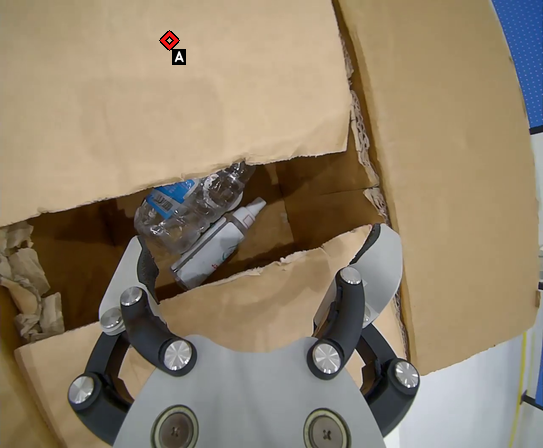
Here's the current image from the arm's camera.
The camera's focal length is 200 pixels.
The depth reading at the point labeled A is 10 inches.
